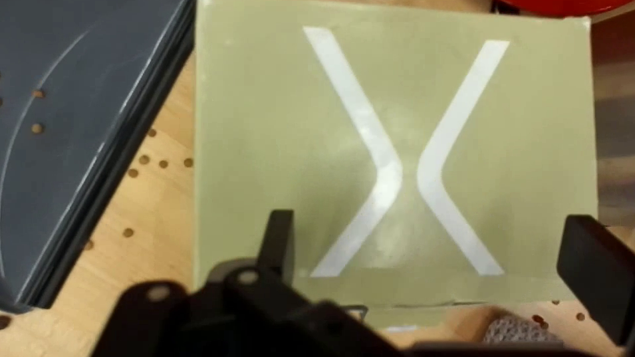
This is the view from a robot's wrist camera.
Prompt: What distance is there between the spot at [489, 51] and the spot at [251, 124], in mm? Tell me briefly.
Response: Roughly 98 mm in a straight line.

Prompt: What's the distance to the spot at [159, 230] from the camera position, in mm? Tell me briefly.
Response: Around 325 mm.

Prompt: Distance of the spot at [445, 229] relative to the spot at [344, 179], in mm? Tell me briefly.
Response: It comes to 44 mm.

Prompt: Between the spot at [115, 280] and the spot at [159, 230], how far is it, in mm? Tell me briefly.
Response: 41 mm or so.

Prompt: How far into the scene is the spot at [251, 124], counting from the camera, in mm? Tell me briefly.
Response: It's about 175 mm away.

